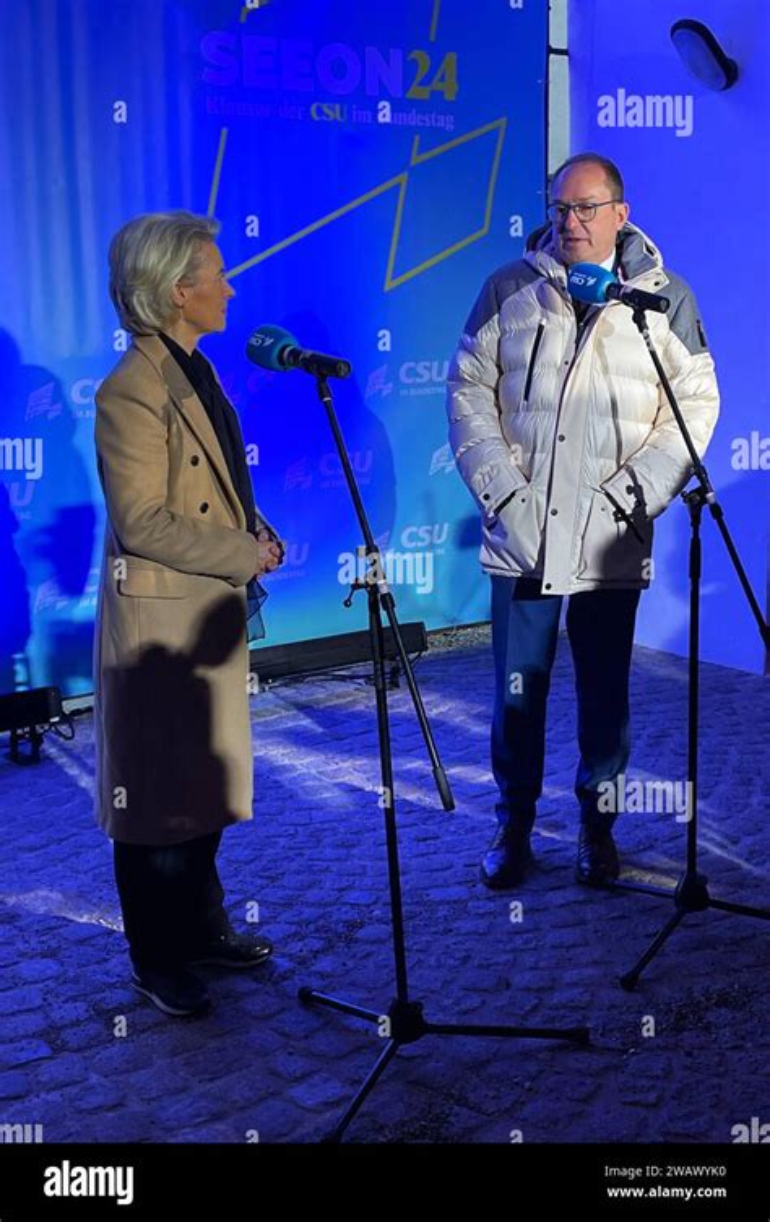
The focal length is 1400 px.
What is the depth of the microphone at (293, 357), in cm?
346.3
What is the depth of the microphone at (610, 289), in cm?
387.5
